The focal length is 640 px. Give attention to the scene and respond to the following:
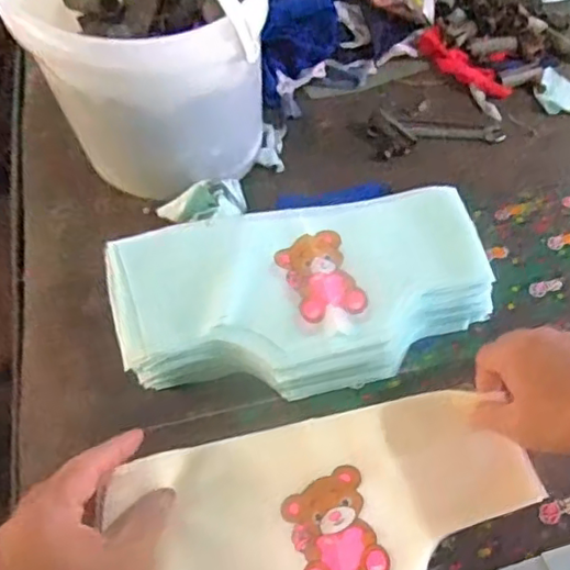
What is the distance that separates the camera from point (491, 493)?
0.444 m

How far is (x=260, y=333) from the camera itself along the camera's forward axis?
0.503m

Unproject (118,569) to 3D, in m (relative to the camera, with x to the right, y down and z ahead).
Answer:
(-0.101, 0.182, 0.430)

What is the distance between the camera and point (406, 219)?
56.2 cm

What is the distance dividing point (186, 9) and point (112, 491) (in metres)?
0.445

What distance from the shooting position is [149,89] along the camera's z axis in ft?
1.914

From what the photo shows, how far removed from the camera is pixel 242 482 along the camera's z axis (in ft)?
1.586

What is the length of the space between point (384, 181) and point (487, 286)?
187 mm

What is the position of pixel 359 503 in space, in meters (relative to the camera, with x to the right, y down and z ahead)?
(0.055, 0.160, 0.459)

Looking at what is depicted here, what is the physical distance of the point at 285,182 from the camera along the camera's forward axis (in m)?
0.678

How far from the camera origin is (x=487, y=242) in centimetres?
62.7

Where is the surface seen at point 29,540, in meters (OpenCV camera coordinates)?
(-0.142, 0.150, 0.408)

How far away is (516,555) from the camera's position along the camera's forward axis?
1.416ft

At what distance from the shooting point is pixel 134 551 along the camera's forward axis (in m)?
0.442

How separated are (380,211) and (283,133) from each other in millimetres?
209

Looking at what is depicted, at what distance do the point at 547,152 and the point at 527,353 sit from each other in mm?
367
